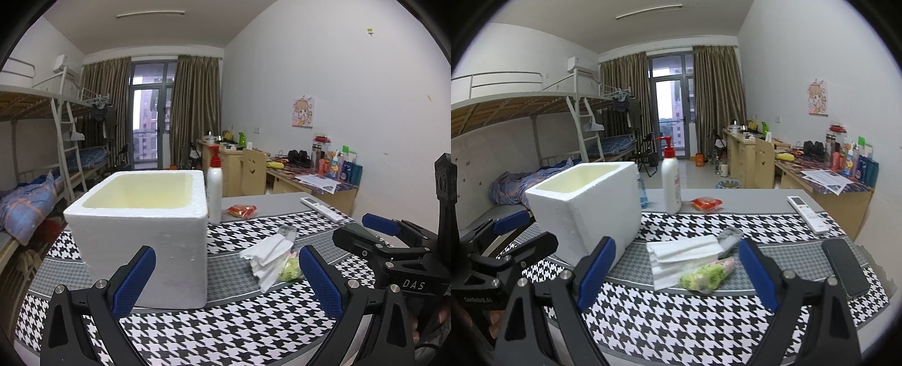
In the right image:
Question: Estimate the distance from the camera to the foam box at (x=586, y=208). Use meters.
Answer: 0.206 metres

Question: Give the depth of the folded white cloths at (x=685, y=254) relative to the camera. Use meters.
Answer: 0.249 metres

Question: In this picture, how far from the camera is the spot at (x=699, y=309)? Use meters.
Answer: 0.190 metres

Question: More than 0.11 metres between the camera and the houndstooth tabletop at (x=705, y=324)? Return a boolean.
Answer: true

